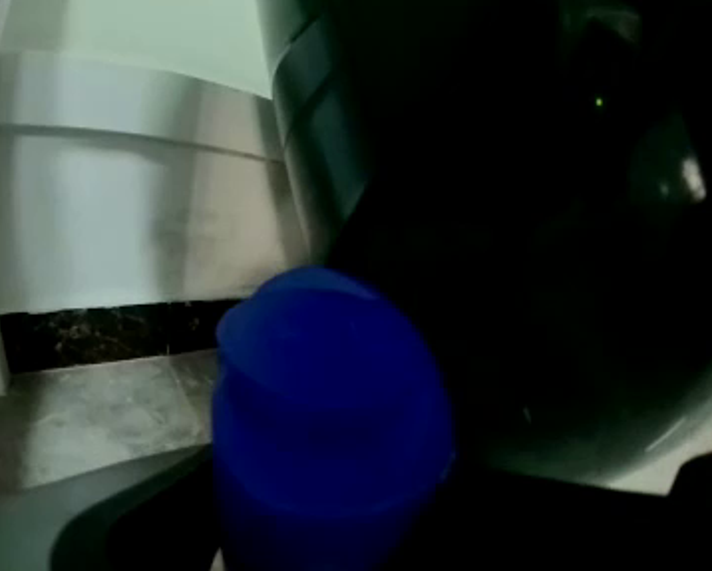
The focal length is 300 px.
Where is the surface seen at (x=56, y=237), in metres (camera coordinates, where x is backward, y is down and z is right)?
(-0.254, -0.065, -0.364)

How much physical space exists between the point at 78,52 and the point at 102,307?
17.43 inches

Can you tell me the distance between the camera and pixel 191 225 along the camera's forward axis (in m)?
0.393

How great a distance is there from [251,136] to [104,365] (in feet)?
1.358

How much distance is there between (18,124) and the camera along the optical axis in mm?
183

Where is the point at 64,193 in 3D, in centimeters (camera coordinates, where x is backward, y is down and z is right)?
(-25.1, -12.0, -34.8)

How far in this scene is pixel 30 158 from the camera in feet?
0.682

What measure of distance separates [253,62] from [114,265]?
19.78 inches

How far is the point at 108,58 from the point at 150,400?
0.570m

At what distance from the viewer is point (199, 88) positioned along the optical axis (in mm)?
334

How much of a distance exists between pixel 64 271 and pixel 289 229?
0.367m

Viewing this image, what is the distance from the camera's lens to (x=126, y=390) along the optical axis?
30.2 centimetres

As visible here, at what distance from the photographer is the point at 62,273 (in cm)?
26.7

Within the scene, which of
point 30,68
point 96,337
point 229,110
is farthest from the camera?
point 229,110

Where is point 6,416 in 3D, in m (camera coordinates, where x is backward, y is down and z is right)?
(-0.176, 0.154, -0.381)

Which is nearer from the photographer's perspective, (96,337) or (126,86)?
(126,86)

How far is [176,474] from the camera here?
0.063 metres

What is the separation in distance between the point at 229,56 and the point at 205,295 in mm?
489

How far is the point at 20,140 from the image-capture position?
192 mm

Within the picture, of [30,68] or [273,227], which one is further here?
[273,227]

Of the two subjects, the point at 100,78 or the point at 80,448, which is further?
the point at 100,78

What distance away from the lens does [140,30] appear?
352 mm

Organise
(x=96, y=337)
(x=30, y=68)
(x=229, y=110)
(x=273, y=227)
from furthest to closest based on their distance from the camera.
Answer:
(x=273, y=227) > (x=229, y=110) > (x=96, y=337) > (x=30, y=68)
